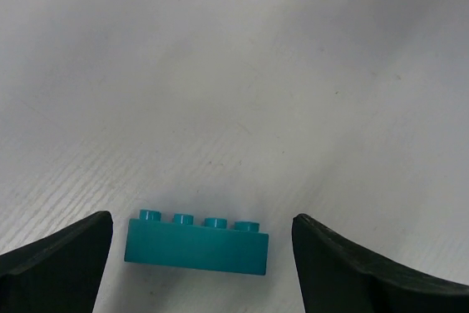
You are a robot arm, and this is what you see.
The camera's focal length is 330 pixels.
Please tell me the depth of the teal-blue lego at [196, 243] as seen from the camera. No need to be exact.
156 mm

